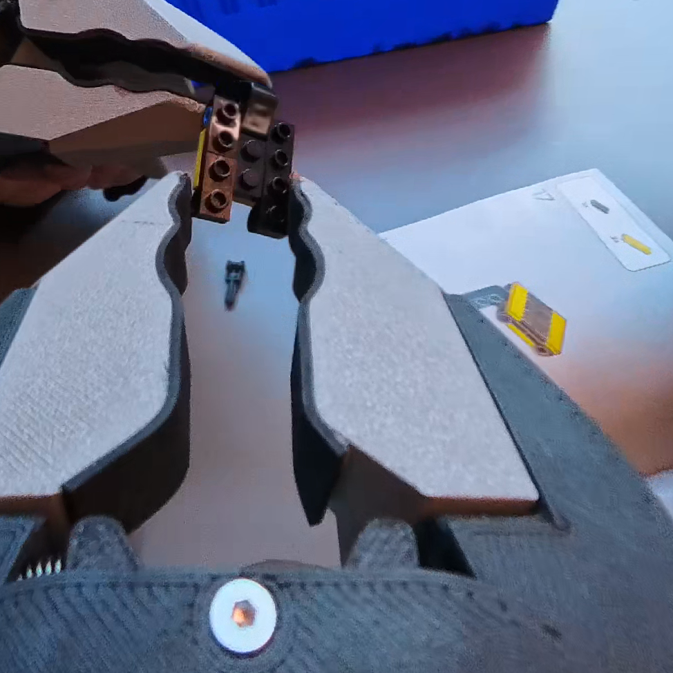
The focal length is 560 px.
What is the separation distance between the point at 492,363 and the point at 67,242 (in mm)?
269

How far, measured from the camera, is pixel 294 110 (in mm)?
333

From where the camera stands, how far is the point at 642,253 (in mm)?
223

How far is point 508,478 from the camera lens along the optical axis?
0.244 feet

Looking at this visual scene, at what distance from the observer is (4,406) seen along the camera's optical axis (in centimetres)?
7.0

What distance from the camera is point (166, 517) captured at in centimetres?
21.6

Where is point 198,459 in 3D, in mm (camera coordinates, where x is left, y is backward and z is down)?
(57, -226, 47)

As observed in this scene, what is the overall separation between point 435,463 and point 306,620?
0.026 metres

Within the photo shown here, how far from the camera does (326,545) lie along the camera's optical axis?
212 millimetres

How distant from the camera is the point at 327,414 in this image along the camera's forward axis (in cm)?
7.7

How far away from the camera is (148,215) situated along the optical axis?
0.351ft

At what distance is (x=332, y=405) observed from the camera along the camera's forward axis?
0.257 feet

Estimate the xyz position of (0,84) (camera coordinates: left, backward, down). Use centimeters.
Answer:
(11.1, -15.7, -8.2)

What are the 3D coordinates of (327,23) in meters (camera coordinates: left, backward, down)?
(0.006, -0.323, -0.195)
